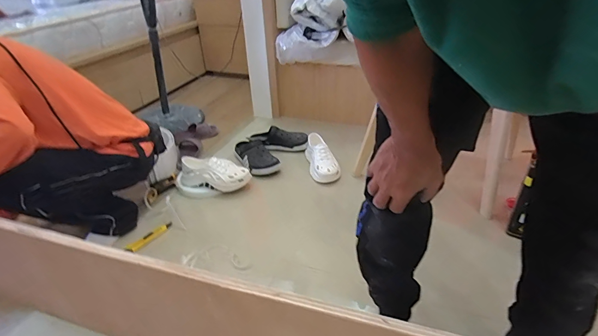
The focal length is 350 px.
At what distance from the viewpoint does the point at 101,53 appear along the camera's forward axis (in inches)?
64.83

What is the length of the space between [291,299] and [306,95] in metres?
1.260

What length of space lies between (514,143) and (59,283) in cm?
146.8

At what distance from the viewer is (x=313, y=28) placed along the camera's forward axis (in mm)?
1425

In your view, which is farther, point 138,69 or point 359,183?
point 138,69

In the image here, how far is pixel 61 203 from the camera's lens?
3.023 feet

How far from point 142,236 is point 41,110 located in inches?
17.72

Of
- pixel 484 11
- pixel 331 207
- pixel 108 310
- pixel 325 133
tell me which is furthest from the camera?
pixel 325 133

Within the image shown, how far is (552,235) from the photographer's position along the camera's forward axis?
1.902 feet

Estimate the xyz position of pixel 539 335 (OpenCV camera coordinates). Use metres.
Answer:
(0.443, 0.308, 0.663)

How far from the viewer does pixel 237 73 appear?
2114mm

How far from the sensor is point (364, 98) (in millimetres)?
1587

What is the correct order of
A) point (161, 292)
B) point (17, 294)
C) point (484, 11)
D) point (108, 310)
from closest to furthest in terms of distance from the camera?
point (484, 11), point (161, 292), point (108, 310), point (17, 294)

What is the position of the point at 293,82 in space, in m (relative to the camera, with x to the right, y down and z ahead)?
(-0.026, -0.408, 1.651)

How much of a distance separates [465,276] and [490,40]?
981mm

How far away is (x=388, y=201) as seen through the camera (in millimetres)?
571

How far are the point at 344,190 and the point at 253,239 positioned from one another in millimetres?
384

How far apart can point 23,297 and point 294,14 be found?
1.262 metres

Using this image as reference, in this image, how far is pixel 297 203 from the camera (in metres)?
1.263

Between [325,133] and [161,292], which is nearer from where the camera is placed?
[161,292]

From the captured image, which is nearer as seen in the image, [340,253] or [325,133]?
[340,253]

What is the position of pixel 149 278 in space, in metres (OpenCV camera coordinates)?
(-0.271, 0.201, 0.629)

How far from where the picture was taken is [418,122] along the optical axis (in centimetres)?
47.3
